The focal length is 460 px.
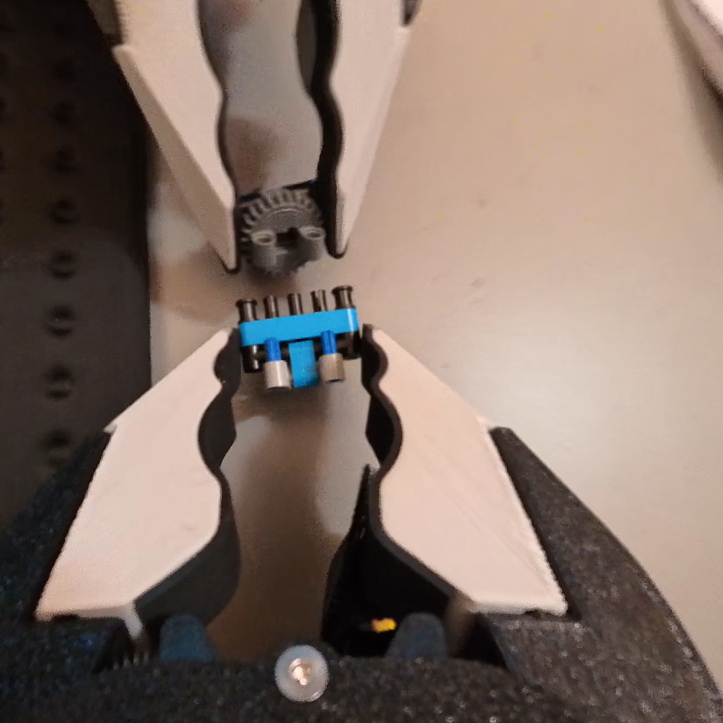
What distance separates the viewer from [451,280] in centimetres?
19.4

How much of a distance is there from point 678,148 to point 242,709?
27.2cm

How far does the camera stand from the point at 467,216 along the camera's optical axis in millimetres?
204

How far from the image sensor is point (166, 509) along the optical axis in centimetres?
7.1

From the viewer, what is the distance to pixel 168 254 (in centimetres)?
17.9

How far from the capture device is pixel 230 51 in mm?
214

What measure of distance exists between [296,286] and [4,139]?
11.9 centimetres

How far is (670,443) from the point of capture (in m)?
0.185

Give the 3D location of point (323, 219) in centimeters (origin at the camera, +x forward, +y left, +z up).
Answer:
(15.4, 1.4, 4.7)

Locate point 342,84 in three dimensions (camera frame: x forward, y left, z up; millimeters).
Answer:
(130, 7, 76)

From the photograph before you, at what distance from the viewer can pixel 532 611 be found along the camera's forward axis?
6.4 cm

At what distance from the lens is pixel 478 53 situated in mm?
233

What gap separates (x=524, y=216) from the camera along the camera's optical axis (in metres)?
0.208

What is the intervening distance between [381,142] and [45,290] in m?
0.151

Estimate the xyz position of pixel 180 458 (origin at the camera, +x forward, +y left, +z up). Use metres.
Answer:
(0.081, 0.034, -0.018)

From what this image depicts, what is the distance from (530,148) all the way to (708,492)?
0.155m
